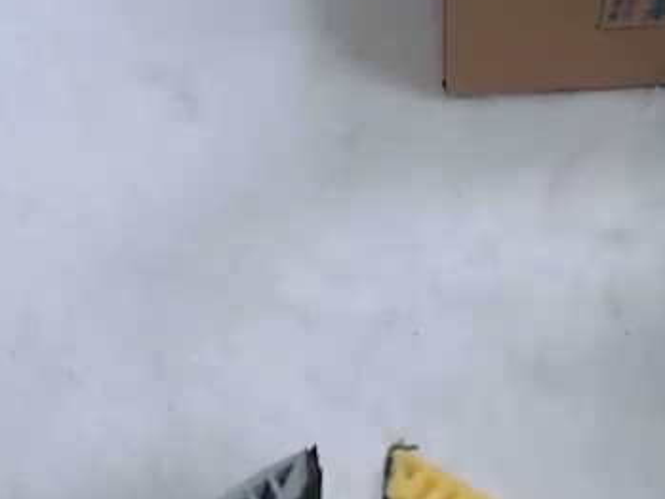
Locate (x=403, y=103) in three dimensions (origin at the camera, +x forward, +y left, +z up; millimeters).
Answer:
(226, -18, 38)

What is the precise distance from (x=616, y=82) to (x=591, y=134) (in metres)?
0.016

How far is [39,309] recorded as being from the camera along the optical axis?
0.206 m

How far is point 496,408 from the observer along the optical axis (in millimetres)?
180

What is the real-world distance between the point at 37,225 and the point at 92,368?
44 millimetres

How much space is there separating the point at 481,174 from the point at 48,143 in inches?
4.44

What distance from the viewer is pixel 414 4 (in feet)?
0.803

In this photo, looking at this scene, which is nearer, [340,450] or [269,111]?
[340,450]

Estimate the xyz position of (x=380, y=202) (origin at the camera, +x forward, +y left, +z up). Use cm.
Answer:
(21.1, -1.2, 1.1)

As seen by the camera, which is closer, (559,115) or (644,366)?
(644,366)

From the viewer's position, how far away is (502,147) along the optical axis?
0.707 feet

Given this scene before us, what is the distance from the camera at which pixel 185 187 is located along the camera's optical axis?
0.723ft

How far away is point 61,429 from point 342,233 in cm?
7.7

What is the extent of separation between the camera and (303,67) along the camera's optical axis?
0.237m

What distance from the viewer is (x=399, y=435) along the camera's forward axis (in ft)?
0.591

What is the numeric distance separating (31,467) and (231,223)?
2.81 inches

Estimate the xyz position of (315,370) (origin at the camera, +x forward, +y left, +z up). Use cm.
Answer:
(19.0, 0.4, -2.7)

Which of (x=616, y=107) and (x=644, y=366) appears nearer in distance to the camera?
(x=644, y=366)

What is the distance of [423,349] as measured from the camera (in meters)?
0.190

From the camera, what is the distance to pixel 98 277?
209mm

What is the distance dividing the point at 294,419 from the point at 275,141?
0.250 ft
